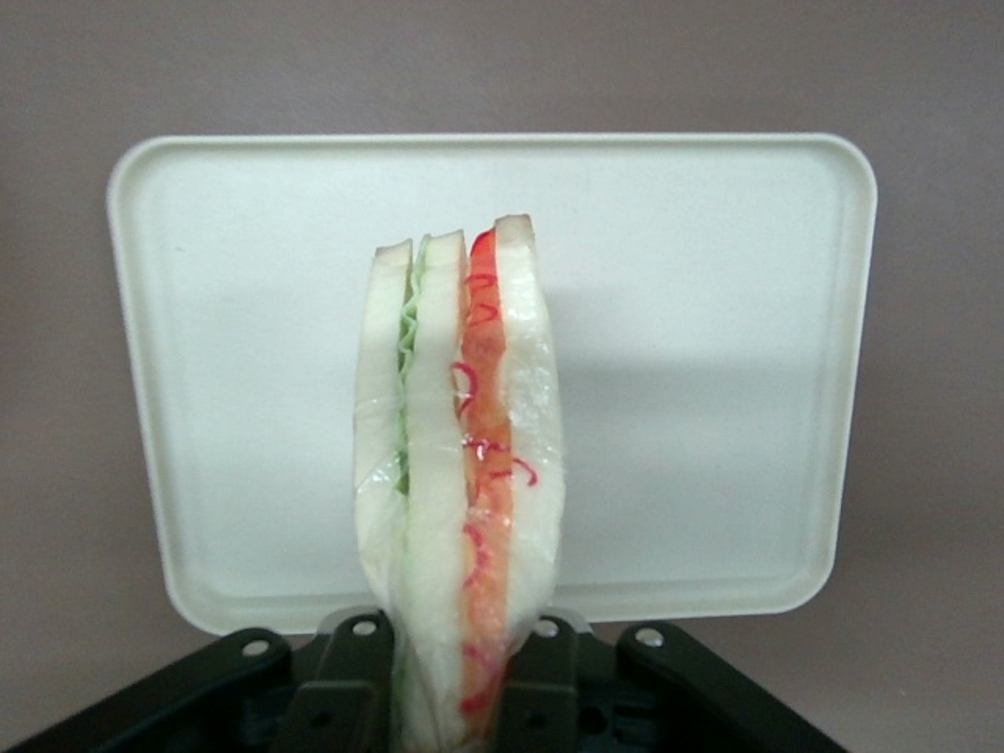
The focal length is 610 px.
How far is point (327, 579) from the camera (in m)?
0.348
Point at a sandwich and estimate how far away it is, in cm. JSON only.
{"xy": [458, 472], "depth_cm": 12.3}
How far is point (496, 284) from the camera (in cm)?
14.8
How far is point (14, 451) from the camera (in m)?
0.324
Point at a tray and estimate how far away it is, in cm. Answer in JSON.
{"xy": [706, 361], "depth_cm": 33.3}
